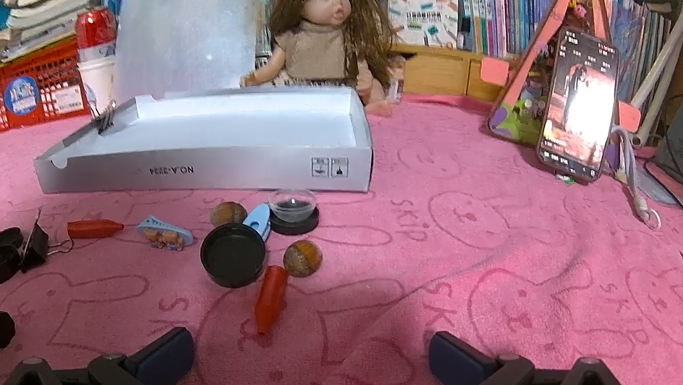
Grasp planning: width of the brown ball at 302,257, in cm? About 2.1 centimeters.
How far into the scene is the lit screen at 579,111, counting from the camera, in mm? 303 millimeters or so.
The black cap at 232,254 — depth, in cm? I'd say 19.2 centimeters.
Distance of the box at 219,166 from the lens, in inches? Its depth is about 10.5 inches.
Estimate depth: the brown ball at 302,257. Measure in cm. Somewhere near 19.3 centimeters.
